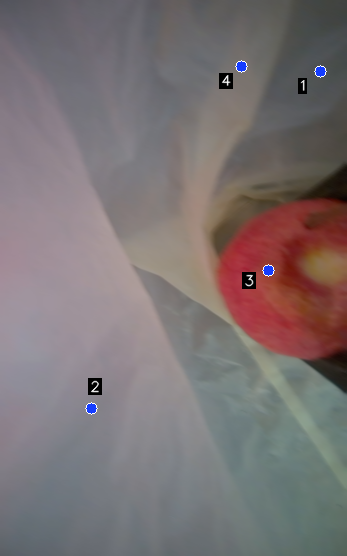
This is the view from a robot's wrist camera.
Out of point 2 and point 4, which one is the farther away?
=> Point 2
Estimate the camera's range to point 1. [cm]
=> Approx. 8.8 cm
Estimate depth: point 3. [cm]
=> Approx. 6.7 cm
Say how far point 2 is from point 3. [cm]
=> Approx. 25.0 cm
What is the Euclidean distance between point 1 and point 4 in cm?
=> Approx. 3.4 cm
